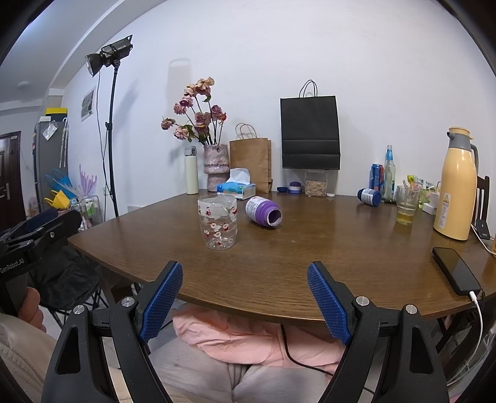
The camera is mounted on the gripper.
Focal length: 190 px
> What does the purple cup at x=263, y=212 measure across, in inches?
About 2.5 in.
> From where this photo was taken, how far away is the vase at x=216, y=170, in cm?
About 90.9 cm.
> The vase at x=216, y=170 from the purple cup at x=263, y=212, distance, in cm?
About 55.4 cm.
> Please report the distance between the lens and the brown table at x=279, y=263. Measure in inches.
About 11.4 in.
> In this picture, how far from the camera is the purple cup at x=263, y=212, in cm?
About 42.3 cm.
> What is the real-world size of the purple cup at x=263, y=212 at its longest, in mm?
About 90 mm.
